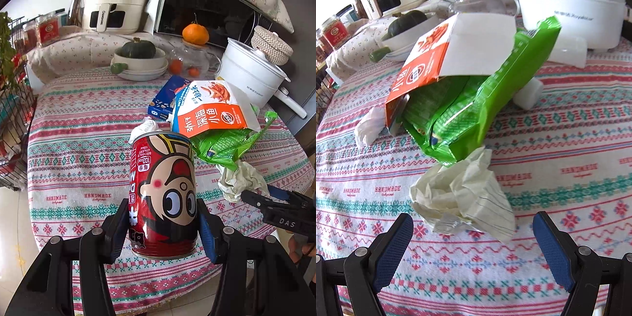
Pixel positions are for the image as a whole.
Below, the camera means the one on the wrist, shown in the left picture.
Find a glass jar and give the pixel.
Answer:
(187, 60)

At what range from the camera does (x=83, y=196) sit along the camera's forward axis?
202 mm

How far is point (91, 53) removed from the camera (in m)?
0.395

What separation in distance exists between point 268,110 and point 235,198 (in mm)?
480

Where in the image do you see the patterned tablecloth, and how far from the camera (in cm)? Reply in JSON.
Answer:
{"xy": [75, 151], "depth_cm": 24.1}

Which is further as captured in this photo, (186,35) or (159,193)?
(186,35)

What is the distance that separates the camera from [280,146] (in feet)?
1.195

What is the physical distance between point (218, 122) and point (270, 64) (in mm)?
389

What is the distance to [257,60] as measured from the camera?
0.281 metres

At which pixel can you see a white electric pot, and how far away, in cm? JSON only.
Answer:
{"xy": [248, 72], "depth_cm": 33.0}

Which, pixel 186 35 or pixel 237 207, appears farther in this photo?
pixel 186 35

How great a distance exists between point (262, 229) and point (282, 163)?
0.226m

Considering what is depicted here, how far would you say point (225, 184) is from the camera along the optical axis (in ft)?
0.770

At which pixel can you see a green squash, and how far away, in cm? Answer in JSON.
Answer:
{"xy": [137, 49], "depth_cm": 33.5}

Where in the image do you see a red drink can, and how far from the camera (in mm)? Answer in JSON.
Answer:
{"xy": [165, 189], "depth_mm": 85}

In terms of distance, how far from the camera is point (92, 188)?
21.4 centimetres

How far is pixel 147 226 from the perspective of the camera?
79 millimetres

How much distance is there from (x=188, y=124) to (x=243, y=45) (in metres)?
0.413

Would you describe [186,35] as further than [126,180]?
Yes

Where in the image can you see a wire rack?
(0, 114)

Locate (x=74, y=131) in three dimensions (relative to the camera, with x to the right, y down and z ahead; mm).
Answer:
(-169, -55, 266)

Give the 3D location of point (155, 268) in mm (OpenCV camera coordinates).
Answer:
(-5, 151, 167)

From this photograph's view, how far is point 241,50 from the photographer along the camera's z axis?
29.8cm
